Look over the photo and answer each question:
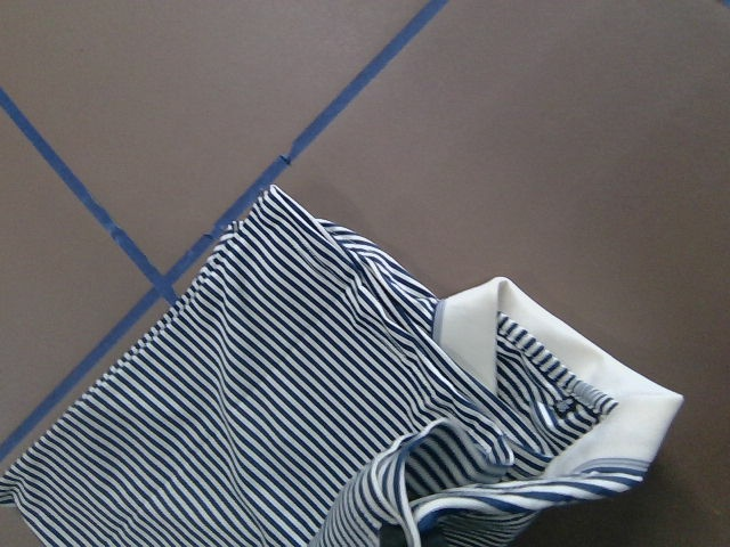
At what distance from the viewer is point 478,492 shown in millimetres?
238

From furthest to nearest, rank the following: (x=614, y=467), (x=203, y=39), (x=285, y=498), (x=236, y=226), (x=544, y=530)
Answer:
(x=203, y=39) > (x=236, y=226) > (x=285, y=498) > (x=544, y=530) > (x=614, y=467)

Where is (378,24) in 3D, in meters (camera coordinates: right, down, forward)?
(0.008, -0.172, 0.366)

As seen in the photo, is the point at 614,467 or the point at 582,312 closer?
the point at 614,467

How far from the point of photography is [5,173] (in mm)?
412

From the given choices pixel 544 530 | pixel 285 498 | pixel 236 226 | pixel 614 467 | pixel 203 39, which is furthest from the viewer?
pixel 203 39

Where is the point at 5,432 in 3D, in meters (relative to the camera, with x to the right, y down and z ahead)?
(-0.265, 0.118, 0.385)

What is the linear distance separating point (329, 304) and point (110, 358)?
0.167 m

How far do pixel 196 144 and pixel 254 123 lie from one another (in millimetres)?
46

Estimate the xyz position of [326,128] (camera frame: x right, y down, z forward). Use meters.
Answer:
(-0.027, -0.100, 0.366)

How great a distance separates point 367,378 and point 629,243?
0.180 metres

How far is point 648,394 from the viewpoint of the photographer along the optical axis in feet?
0.922

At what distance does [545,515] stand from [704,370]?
12.6 cm

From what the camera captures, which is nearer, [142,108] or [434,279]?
[434,279]

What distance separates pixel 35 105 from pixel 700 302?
0.491 m

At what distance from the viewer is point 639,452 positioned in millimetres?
261

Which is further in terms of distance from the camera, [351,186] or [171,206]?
[171,206]

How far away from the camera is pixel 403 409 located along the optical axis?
0.327m

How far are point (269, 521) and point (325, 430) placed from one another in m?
0.068

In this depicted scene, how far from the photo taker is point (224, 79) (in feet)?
1.262

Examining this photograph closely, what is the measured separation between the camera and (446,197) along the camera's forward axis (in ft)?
1.131

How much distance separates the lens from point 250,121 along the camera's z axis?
1.237ft

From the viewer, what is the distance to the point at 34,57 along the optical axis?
0.419m
